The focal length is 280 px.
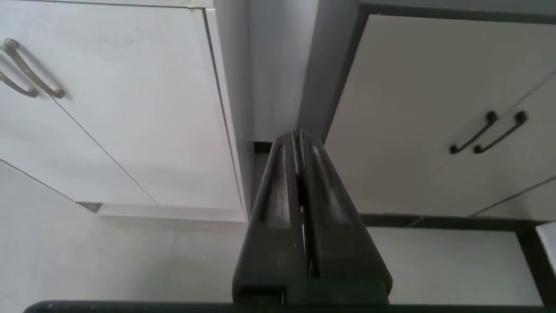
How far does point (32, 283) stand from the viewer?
0.938 meters

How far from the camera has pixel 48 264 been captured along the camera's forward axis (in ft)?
3.167

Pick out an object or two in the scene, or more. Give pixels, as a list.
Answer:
- black cabinet [417, 113]
